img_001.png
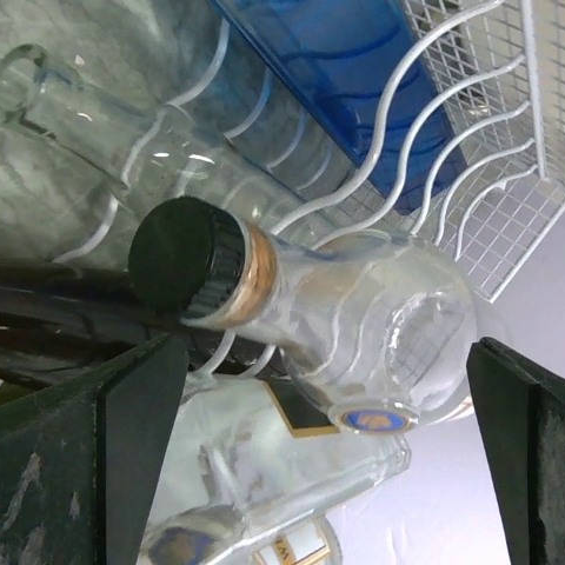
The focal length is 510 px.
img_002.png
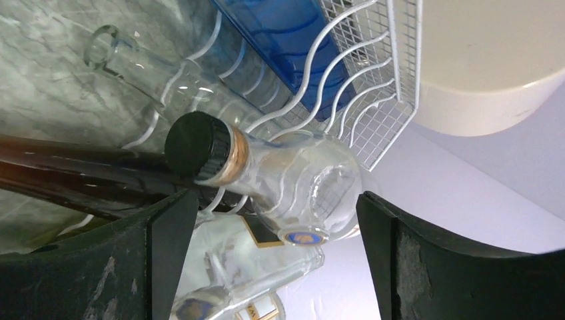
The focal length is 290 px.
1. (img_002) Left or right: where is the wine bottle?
Left
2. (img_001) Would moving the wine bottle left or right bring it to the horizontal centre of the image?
Right
